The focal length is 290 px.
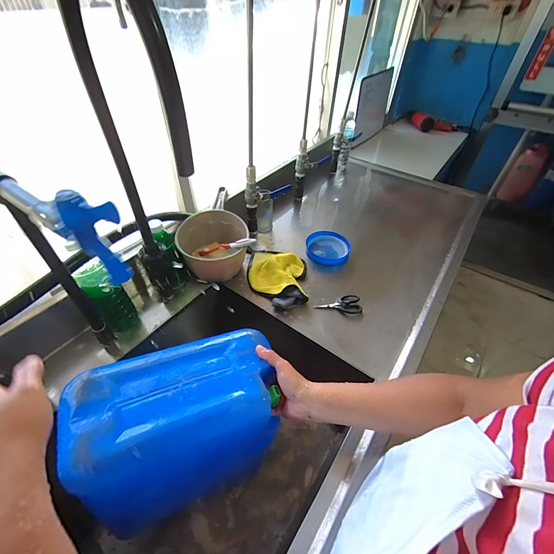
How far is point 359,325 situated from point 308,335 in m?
0.12

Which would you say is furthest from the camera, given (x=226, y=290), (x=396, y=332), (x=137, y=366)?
(x=226, y=290)

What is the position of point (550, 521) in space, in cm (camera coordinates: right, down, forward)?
(15.1, 13.5, 15.8)

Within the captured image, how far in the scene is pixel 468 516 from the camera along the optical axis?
17.3cm

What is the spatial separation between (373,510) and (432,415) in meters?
0.14

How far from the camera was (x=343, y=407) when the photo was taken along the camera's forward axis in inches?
16.42

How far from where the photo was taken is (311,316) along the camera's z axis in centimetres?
64.8

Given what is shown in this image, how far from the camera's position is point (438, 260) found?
79.2cm

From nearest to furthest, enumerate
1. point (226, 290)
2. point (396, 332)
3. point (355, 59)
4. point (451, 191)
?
1. point (396, 332)
2. point (226, 290)
3. point (355, 59)
4. point (451, 191)

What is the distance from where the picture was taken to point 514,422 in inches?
8.45

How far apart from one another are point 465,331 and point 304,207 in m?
1.21

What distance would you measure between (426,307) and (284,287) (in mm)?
335

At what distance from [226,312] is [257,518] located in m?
0.48

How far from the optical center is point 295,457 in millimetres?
744

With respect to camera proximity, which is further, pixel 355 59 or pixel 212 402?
pixel 355 59

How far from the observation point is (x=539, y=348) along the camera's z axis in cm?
142.9

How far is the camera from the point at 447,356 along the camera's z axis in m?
1.46

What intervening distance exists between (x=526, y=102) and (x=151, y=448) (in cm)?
201.3

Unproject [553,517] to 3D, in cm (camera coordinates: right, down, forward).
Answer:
(15.3, 13.3, 15.8)

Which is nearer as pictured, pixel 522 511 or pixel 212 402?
pixel 522 511

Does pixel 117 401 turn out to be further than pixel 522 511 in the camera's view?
Yes

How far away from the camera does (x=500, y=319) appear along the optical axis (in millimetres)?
1586

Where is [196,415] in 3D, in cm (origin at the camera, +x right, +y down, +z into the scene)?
(-11.3, 19.6, 40.2)
